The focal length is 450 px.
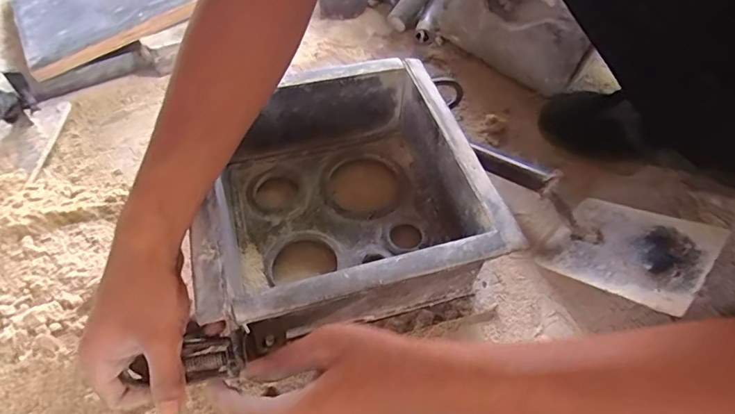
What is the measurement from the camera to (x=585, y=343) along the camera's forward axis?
10.57 inches

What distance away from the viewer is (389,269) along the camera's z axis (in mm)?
321

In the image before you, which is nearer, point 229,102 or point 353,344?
point 353,344

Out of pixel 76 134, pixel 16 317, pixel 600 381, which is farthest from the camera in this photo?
pixel 76 134

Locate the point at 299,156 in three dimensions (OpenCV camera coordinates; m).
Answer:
(-0.076, -0.056, 0.500)

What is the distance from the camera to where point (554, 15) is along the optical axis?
1.744ft

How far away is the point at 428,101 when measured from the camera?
0.425 metres

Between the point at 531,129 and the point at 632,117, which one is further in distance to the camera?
the point at 531,129

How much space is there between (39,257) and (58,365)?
9.8 centimetres

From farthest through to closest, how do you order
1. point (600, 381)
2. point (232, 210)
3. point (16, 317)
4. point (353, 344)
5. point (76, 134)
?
1. point (76, 134)
2. point (232, 210)
3. point (16, 317)
4. point (353, 344)
5. point (600, 381)

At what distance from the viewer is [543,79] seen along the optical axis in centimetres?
57.1

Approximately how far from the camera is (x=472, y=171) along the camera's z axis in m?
0.378

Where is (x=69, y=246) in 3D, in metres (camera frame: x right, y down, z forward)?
(-0.271, 0.036, 0.407)

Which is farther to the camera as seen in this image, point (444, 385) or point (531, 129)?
point (531, 129)

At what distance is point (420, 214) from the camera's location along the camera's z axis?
0.458 metres

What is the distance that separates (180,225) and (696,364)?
0.321 metres

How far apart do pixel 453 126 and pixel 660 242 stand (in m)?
0.218

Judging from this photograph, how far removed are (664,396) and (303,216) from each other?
32.7cm

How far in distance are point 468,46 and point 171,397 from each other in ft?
1.761

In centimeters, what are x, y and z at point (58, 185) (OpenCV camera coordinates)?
(-32.4, -2.2, 47.1)

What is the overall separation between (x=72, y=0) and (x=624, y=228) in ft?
2.453

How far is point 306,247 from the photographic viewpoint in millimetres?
448

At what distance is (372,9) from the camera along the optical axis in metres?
0.690
